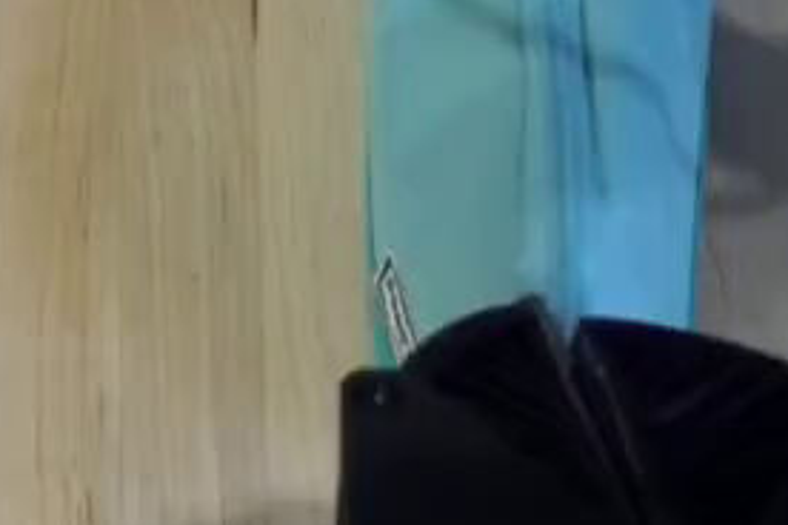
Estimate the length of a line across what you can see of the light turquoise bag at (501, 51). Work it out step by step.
Physical size ≈ 8.3 cm
Endpoints: (372, 51), (706, 51)
Size in the image = 706 - 372 = 334 px
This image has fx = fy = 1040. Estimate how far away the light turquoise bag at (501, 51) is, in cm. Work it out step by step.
Distance from the camera = focal length × physical size / size in the image = 1040 × 8.3 / 334 = 25.8 cm
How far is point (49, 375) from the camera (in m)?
0.327
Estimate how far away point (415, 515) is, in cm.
11.8
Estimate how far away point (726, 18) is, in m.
0.325
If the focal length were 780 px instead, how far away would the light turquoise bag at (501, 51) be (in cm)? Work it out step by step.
Distance from the camera = focal length × physical size / size in the image = 780 × 8.3 / 334 = 19.4 cm
